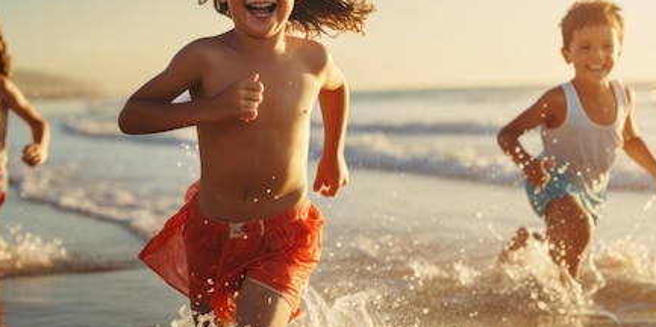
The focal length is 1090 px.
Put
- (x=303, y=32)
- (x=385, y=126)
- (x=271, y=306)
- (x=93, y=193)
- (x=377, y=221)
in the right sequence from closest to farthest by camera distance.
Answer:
(x=271, y=306) → (x=303, y=32) → (x=377, y=221) → (x=93, y=193) → (x=385, y=126)

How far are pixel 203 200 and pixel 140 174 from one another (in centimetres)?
921

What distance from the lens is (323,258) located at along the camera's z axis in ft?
23.2

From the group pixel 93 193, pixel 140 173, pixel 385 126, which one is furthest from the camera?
pixel 385 126

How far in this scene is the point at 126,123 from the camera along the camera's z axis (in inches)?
137

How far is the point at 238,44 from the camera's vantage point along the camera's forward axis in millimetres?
3730

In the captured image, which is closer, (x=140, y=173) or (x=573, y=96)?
(x=573, y=96)

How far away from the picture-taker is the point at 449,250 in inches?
282

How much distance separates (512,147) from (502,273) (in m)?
0.99

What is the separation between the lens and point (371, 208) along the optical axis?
9.25m

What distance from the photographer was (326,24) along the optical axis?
4345mm

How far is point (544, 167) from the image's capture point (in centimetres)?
562

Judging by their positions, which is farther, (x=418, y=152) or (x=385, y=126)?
(x=385, y=126)

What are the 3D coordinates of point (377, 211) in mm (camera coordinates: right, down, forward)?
(415, 396, 9058)

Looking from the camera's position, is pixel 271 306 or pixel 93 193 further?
pixel 93 193

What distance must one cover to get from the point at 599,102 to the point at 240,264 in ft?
10.5

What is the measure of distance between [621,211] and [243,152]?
5.97m

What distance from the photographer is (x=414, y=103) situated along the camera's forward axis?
42250 millimetres

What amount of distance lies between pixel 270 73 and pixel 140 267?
3.46 m

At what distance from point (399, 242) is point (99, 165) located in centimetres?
775

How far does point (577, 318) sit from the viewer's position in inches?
213

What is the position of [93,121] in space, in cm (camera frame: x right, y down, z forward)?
(-605, -107, 2781)

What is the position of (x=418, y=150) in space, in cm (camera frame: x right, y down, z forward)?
(129, -18, 1548)
